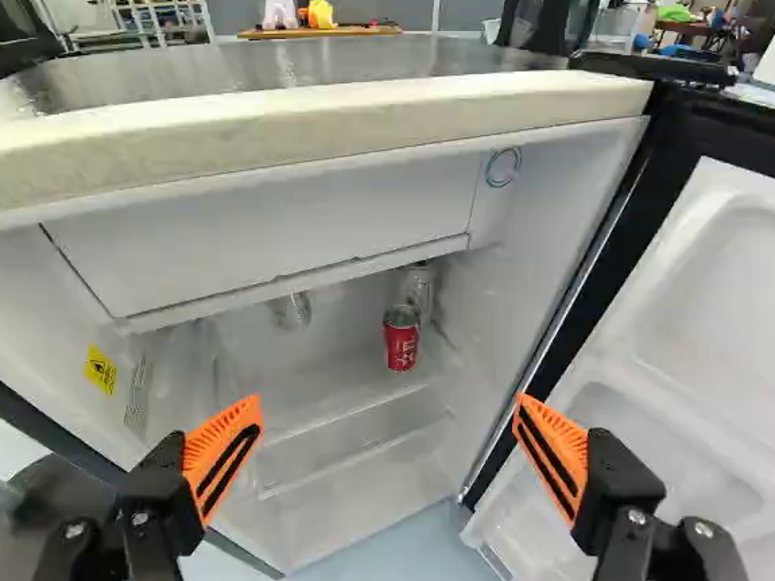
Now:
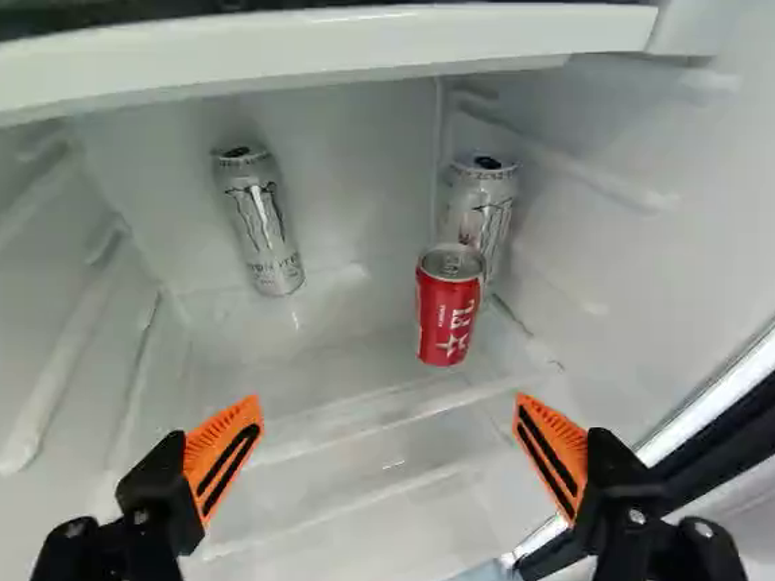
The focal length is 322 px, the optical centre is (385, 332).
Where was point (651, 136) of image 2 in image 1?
[484, 265]
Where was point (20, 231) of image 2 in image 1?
hidden
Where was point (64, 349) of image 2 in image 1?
[197, 377]
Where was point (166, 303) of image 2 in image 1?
[216, 339]
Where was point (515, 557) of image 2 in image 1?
[463, 494]
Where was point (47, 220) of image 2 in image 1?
hidden
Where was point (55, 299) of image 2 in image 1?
[189, 350]
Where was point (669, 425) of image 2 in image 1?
[511, 395]
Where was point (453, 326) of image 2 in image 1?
[404, 349]
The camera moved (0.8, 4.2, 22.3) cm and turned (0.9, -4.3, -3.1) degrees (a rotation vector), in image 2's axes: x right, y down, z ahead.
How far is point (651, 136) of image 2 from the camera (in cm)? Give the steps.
In image 1: (484, 265)
Lens distortion: small
Without the rotation = (484, 265) rotated by (-0.9, 4.3, 3.1) degrees = (514, 275)
Disparity in y = 275 - 136 = 139 px
Pixels from centre = 275 - 332 = -57 px
Depth = (focal length · move down - pixels from centre · move ahead) / disparity = (322 · 4.2 - (-57) · 22.3) / 139 = (1352.4 - (-1271.1)) / 139 = 2623.5 / 139 = 18.9 cm
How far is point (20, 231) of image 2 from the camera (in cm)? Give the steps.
In image 1: hidden, so can't triangulate
Depth by eye ≈ 21.0 cm
